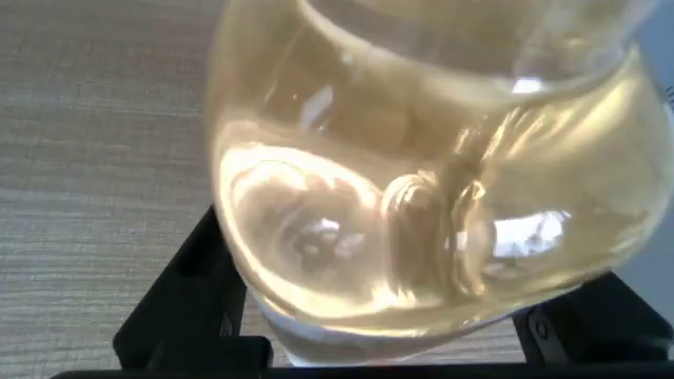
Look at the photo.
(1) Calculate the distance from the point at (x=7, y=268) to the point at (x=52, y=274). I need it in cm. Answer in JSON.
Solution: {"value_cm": 1.7}
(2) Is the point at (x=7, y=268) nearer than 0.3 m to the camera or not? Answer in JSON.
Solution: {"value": true}
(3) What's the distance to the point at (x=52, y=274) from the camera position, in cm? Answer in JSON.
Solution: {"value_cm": 14.8}
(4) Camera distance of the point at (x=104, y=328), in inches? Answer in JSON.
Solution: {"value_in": 5.7}
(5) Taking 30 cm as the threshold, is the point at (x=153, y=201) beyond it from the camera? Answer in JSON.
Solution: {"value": false}
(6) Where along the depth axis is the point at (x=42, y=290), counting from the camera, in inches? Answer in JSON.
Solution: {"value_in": 5.7}
